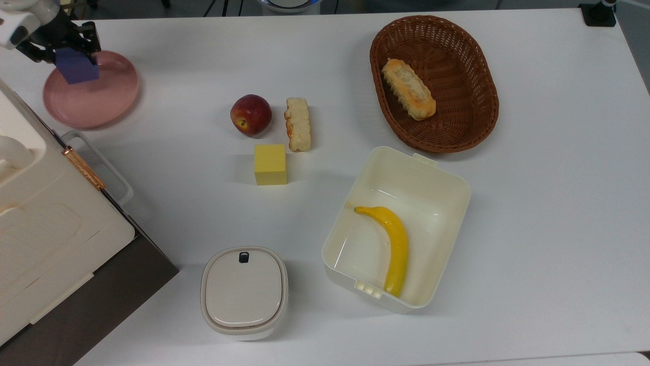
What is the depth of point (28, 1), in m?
0.687
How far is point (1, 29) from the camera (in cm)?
69.7
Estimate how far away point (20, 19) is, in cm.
69.9
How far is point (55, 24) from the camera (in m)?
0.762
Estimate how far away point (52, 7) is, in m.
0.731
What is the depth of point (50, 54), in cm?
84.5
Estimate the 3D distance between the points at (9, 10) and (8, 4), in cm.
1.4
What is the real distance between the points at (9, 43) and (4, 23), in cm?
3.0
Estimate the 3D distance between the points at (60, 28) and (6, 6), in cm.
9.7
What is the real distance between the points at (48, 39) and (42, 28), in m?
0.031
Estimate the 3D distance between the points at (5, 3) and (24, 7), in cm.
2.3
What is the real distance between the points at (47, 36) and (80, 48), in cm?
8.1
